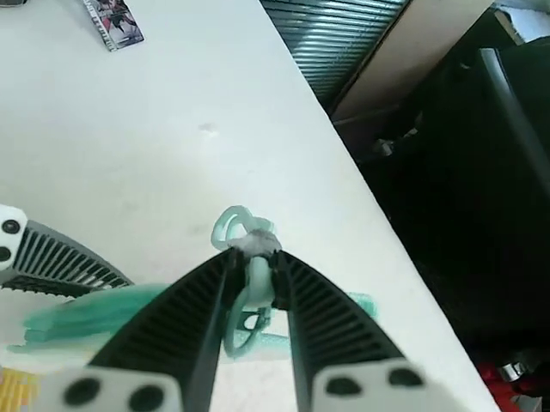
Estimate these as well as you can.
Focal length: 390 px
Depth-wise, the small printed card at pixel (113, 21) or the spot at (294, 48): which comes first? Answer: The small printed card at pixel (113, 21)
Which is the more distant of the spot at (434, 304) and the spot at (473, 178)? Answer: The spot at (473, 178)
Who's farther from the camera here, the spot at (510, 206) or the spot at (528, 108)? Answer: The spot at (528, 108)
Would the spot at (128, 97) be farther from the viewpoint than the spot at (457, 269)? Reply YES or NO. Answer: NO
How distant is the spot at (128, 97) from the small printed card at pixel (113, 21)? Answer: 9.1 cm
